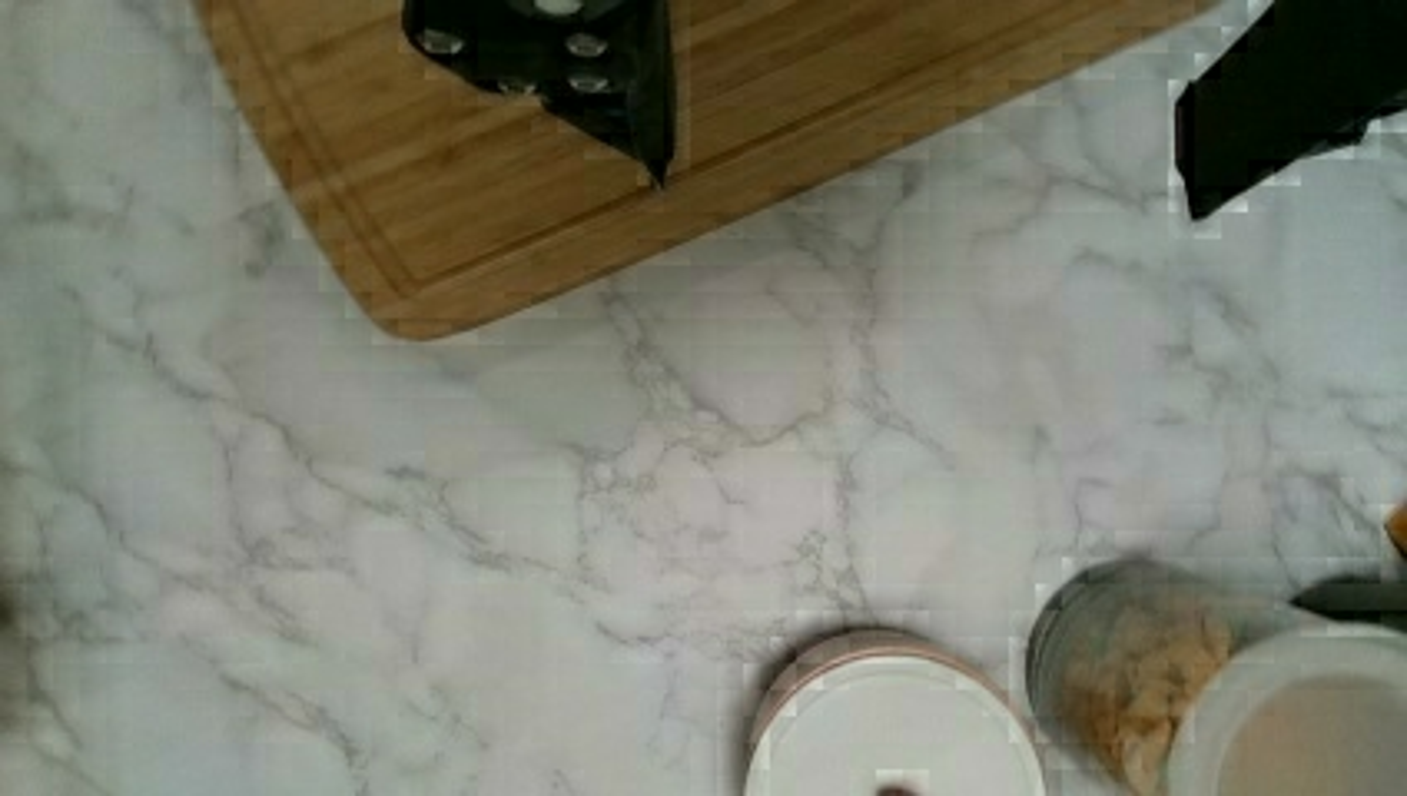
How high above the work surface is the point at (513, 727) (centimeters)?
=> 0
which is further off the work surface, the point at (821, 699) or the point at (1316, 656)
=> point at (1316, 656)
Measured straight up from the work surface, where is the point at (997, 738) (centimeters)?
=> 6
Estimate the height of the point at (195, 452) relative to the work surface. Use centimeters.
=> 0
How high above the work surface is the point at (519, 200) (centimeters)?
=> 2
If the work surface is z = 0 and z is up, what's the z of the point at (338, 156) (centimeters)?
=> 2
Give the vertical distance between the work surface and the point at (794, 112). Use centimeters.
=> 2
